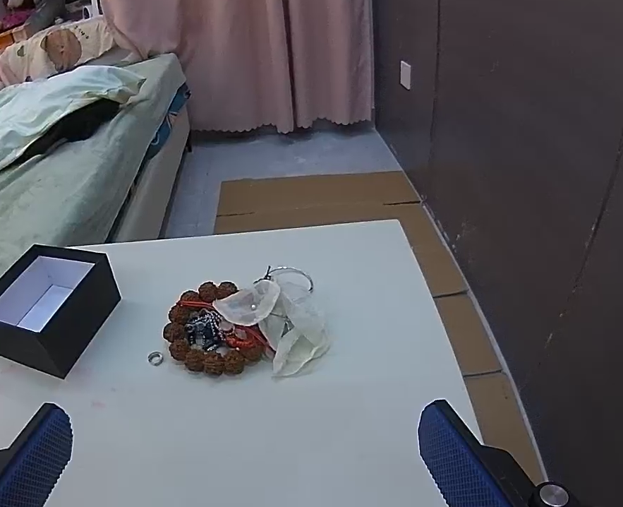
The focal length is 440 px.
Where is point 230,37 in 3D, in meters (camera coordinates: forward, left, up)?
(1.588, 0.298, 0.883)

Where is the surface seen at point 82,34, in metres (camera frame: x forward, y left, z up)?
(1.583, 0.980, 1.016)

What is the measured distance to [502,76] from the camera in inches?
32.51

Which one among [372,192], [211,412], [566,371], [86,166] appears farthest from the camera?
[372,192]

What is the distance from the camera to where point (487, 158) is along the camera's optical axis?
3.166ft

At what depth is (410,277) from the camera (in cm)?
44.7

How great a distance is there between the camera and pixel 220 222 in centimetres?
138.9

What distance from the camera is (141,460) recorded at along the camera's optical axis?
0.284m

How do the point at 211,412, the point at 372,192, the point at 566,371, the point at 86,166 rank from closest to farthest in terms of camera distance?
the point at 211,412 → the point at 566,371 → the point at 86,166 → the point at 372,192

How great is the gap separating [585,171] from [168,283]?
2.151ft

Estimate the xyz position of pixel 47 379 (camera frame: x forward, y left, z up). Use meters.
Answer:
(0.339, 0.244, -0.117)

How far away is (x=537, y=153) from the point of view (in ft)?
2.460

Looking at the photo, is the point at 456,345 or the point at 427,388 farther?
the point at 456,345

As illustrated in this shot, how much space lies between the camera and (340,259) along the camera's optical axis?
0.478 metres

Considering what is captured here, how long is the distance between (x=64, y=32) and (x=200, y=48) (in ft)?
2.153

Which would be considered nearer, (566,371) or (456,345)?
(566,371)

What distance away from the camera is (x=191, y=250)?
1.640 feet

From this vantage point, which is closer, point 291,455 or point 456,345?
point 291,455

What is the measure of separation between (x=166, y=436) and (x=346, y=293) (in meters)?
0.220

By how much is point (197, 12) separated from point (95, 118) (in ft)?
3.107

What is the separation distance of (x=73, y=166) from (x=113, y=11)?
102.8 cm

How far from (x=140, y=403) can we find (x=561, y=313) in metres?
0.715

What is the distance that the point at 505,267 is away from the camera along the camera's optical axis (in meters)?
0.921
